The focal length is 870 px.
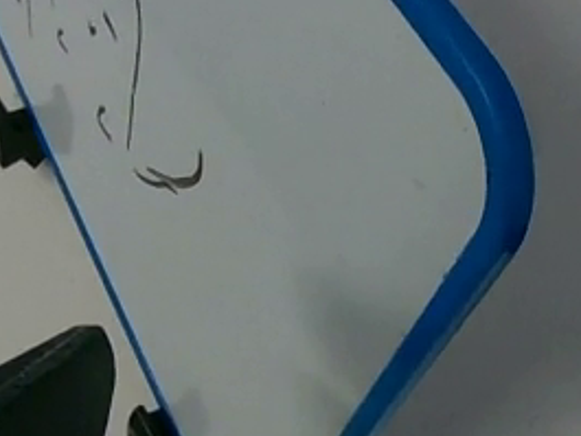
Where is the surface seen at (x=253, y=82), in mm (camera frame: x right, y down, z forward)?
(-8, -28, 182)

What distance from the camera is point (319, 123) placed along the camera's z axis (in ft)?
0.532

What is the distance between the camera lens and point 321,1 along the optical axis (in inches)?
5.93

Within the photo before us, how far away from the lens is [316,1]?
0.152 m

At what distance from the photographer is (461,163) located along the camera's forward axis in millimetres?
128

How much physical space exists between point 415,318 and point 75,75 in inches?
7.31

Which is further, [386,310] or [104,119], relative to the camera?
[104,119]

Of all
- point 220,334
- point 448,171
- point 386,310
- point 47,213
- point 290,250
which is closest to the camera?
point 448,171

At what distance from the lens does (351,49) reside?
14.6cm

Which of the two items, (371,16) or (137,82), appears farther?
(137,82)

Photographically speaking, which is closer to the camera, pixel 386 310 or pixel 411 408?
pixel 386 310

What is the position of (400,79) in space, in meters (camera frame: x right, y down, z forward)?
(0.017, -0.022, 0.136)

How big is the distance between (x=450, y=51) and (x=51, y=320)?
287 millimetres

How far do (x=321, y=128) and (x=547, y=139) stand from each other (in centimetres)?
13.2

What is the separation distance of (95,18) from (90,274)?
5.33 inches

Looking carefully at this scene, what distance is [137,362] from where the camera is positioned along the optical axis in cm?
34.4

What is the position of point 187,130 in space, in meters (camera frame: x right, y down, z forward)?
(-0.026, -0.022, 0.221)

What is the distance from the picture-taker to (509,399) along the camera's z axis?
0.262 metres

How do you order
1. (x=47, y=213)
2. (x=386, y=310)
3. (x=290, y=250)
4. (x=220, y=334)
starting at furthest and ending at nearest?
(x=47, y=213)
(x=220, y=334)
(x=290, y=250)
(x=386, y=310)

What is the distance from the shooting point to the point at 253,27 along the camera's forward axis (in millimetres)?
176

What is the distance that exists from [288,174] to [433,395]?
0.127 meters

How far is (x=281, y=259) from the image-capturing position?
0.192m
